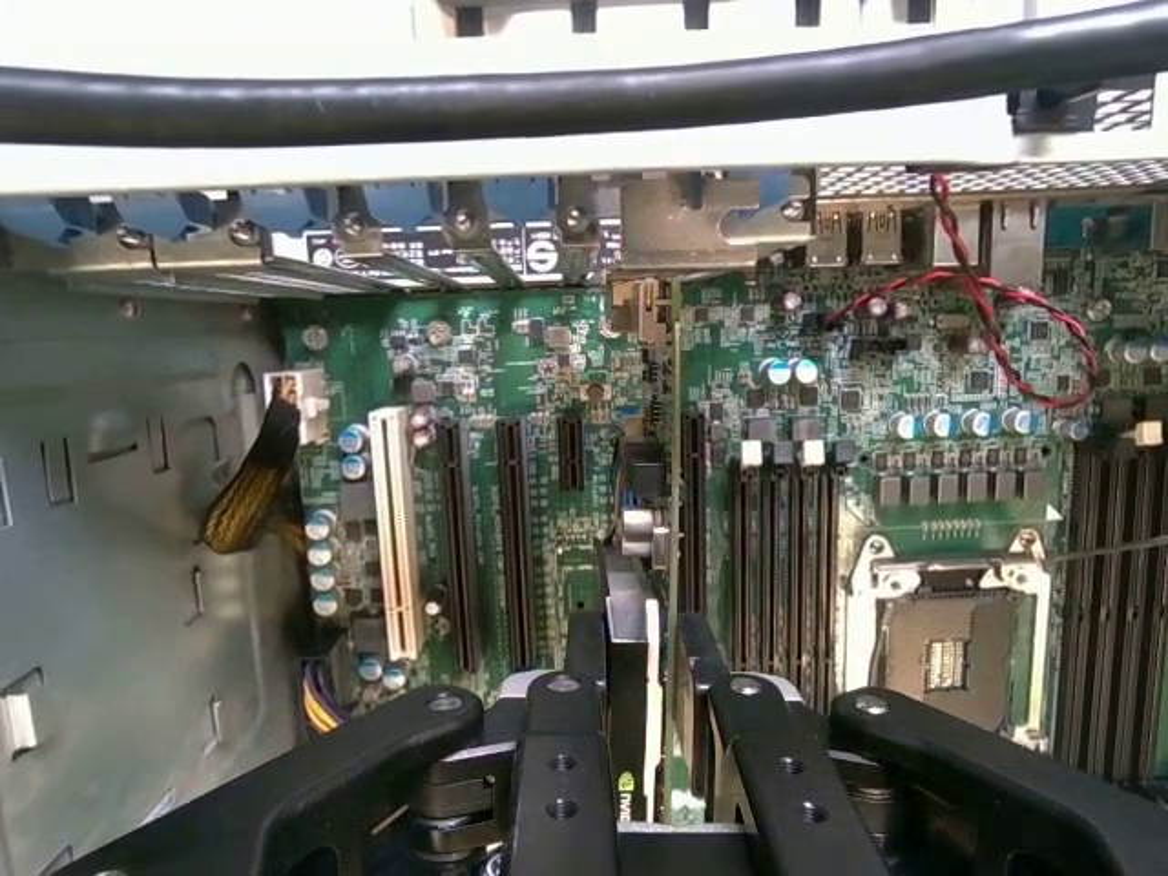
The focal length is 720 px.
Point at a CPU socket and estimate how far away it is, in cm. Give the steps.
Location: (949, 648)
Endpoints: (843, 630), (1045, 639)
Size in the image = √((1045 - 843)² + (639 - 630)²) = 202 px
Real size ≈ 7.8 cm
Distance = focal length · real size / size in the image = 720 · 7.8 / 202 = 27.8 cm
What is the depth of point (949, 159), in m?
0.09
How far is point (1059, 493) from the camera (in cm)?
25.7
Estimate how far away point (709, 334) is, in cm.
24.6
